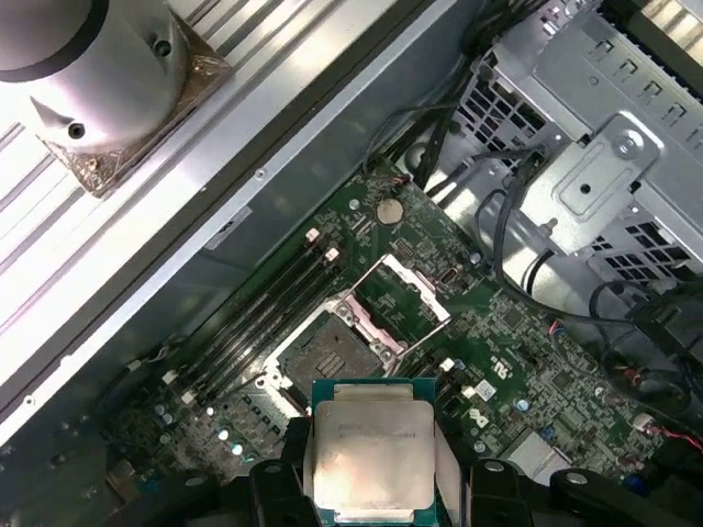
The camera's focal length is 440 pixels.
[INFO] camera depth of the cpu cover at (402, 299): 330 millimetres
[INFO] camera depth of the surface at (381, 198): 328 millimetres
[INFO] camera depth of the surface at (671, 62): 254 millimetres
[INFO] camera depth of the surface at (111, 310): 185 millimetres
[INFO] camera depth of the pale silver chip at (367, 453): 153 millimetres
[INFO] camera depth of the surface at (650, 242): 273 millimetres
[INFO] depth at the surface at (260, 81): 369 millimetres
